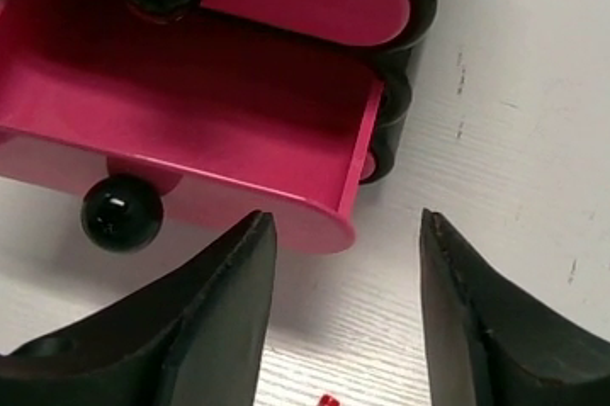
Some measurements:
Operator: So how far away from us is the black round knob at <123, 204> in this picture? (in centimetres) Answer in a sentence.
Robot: From where the picture was taken, the black round knob at <123, 204> is about 25.0 centimetres away.
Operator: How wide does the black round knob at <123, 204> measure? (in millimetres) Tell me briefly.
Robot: The black round knob at <123, 204> is roughly 29 millimetres across.
